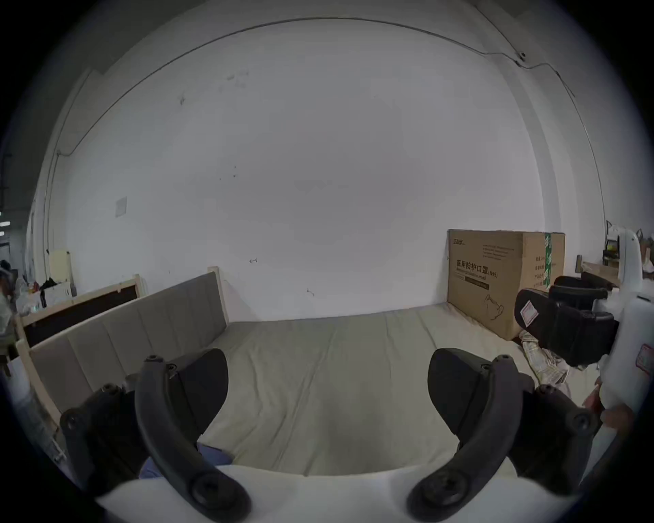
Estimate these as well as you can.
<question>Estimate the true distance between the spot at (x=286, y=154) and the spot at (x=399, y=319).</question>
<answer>approx. 1167 millimetres</answer>
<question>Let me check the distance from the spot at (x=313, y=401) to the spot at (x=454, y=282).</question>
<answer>approx. 1087 millimetres</answer>
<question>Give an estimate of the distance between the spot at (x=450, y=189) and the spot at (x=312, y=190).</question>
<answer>approx. 911 millimetres</answer>
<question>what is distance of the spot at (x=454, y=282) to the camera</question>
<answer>approx. 1083 millimetres</answer>
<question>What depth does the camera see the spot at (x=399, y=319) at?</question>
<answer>approx. 1021 millimetres</answer>
